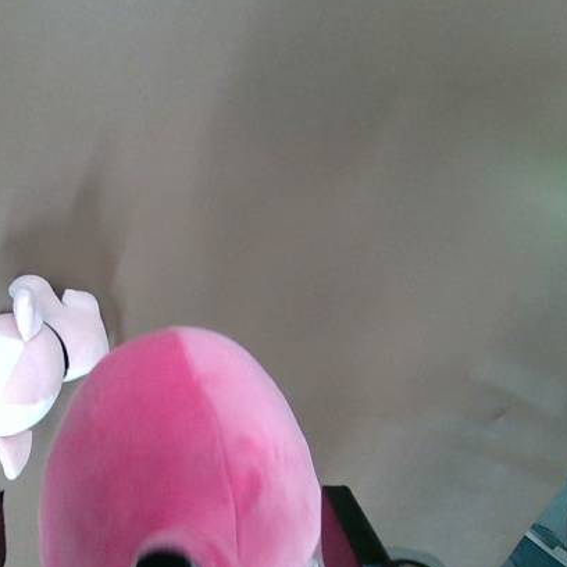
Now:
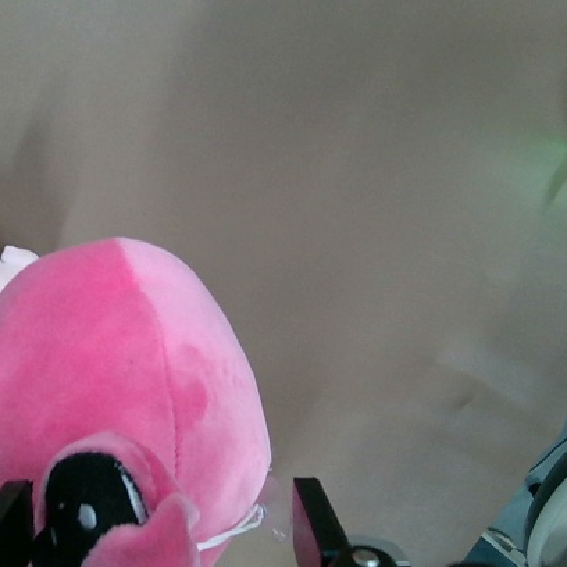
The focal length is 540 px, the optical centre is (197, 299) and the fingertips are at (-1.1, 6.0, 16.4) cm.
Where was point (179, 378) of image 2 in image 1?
[237, 470]
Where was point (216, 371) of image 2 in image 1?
[268, 456]
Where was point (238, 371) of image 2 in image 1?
[288, 448]
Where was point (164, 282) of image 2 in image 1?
[221, 376]
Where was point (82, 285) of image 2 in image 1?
[153, 385]
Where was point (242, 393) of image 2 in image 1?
[293, 470]
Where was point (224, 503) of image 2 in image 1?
out of view
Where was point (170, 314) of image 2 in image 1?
[227, 410]
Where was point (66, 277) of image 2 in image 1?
[138, 376]
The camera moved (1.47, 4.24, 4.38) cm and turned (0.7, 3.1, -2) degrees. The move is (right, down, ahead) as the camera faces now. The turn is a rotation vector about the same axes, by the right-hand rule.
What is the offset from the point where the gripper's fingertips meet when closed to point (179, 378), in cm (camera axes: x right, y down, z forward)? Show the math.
Same point in image 1: (237, 470)
Lens distortion: small
Corrected for the turn = (237, 470) rotated by (-0.7, -3.1, 2) degrees = (202, 478)
Shift in y = 478 − 378 = 100 px
Pixels from centre = 478 − 299 = 179 px
Depth = (focal length × move down − pixels from centre × move ahead) ÷ shift = (540 × 4.24 − 179 × 4.38) ÷ 100 = (2289.6 − 784.02) ÷ 100 = 1505.58 ÷ 100 = 15.1 cm
Right of the camera = (x − centre x) × depth ÷ focal length = (179 − 197) × 15.1 ÷ 540 = -0.5 cm
Down from the camera = (y − centre y) × depth ÷ focal length = (378 − 299) × 15.1 ÷ 540 = 2.2 cm
From the fingertips = (right, down, depth) − fingertips = (-0.5, 2.2, 15.1) − (-1.1, 6.0, 16.4) = (0.6, -3.8, -1.3) cm
If I closed now, would that point be between the fingertips? no
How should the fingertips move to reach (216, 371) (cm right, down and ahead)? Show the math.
Same point in image 1: (268, 456)
Lens distortion: small
Corrected for the turn = (268, 456) rotated by (-0.7, -3.1, 2) degrees = (233, 464)
Shift in y = 464 − 371 = 93 px
Pixels from centre = 464 − 299 = 165 px
Depth = (focal length × move down − pixels from centre × move ahead) ÷ shift = (540 × 4.24 − 165 × 4.38) ÷ 93 = (2289.6 − 722.7) ÷ 93 = 1566.9 ÷ 93 = 16.8 cm
Right of the camera = (x − centre x) × depth ÷ focal length = (216 − 197) × 16.8 ÷ 540 = 0.6 cm
Down from the camera = (y − centre y) × depth ÷ focal length = (371 − 299) × 16.8 ÷ 540 = 2.2 cm
From the fingertips = (right, down, depth) − fingertips = (0.6, 2.2, 16.8) − (-1.1, 6.0, 16.4) = (1.7, -3.8, 0.4) cm
If I closed now, would that point be between the fingertips? no
